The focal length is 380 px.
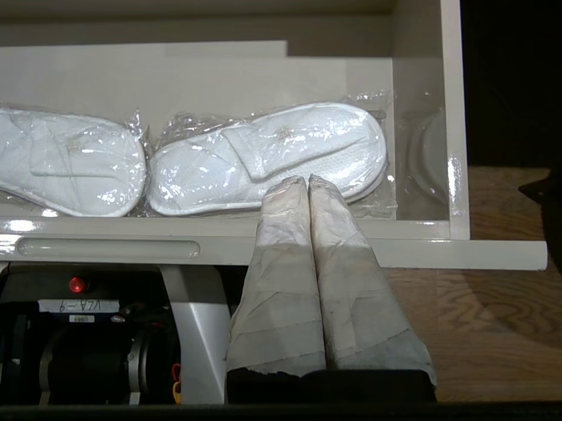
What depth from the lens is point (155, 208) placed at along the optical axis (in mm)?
413

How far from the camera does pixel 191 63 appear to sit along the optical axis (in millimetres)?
465

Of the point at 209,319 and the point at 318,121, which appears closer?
the point at 318,121

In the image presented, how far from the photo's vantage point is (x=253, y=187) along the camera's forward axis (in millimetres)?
408

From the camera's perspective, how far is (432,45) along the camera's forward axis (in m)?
0.320

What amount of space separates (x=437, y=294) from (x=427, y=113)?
0.579m

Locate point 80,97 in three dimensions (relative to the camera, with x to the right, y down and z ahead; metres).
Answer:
(-0.251, -0.141, 0.464)

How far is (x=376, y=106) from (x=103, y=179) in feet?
1.053

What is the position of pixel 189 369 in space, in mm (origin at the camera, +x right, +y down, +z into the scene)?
(-135, 234, 548)

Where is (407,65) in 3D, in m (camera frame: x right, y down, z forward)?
(0.132, -0.151, 0.395)

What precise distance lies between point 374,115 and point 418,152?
9.8 cm

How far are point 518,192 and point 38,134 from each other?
2.956 feet

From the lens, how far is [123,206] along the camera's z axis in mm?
397

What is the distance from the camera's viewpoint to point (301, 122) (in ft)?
1.347

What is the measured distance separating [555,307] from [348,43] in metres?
0.739

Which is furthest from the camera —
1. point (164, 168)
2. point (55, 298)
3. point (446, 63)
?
point (55, 298)

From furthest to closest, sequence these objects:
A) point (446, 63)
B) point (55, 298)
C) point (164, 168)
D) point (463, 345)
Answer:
point (463, 345) > point (55, 298) > point (164, 168) > point (446, 63)

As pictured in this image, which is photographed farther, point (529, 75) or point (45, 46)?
point (529, 75)

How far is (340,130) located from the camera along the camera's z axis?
0.404m

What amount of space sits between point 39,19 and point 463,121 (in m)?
0.520

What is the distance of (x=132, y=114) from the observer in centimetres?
46.0

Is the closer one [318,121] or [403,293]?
[318,121]

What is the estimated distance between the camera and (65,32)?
0.476 m
